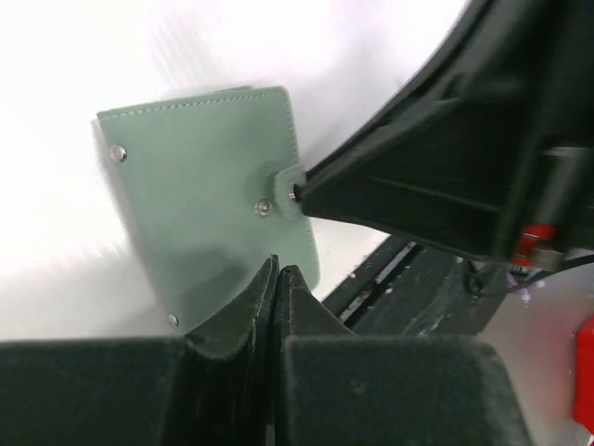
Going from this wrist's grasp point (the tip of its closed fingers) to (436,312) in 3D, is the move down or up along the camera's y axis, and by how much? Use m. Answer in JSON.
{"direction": "down", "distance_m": 0.051}

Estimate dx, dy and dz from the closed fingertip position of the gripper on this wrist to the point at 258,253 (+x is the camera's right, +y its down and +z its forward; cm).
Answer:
(-1.3, -0.7, 2.3)

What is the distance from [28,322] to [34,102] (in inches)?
3.09

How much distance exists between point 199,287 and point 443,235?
0.102 metres

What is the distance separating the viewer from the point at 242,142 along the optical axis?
0.157 m

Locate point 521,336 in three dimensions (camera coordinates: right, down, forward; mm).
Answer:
(249, 123, 404)

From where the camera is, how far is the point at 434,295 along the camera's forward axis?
0.962 feet

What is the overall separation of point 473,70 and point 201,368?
10.1 cm

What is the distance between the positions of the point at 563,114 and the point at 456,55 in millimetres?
45

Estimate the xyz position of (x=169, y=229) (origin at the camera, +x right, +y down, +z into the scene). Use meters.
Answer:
(-0.052, 0.001, 0.146)

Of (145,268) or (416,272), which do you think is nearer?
(145,268)

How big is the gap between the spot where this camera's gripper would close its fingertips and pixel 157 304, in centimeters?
5.8

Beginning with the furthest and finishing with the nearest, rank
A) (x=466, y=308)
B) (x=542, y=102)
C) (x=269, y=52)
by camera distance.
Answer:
(x=466, y=308), (x=269, y=52), (x=542, y=102)

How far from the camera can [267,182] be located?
16.7 centimetres

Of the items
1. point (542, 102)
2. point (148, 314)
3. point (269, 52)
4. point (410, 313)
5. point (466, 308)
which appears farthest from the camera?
point (466, 308)

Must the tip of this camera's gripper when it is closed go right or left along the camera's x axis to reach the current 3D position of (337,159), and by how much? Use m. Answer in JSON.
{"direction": "right", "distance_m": 0.022}

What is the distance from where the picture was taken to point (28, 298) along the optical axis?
12.9 centimetres

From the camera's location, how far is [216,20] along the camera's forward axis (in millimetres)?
165

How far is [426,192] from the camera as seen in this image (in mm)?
132

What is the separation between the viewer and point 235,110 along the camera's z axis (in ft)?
0.506

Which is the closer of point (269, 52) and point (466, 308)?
point (269, 52)

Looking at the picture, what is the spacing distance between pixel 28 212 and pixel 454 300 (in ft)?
0.986

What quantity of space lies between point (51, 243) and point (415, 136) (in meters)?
0.135

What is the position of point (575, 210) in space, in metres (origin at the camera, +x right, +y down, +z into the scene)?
(0.083, -0.005, 0.107)

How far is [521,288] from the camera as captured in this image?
0.391 meters

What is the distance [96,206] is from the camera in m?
0.141

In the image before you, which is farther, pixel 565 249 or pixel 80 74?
pixel 80 74
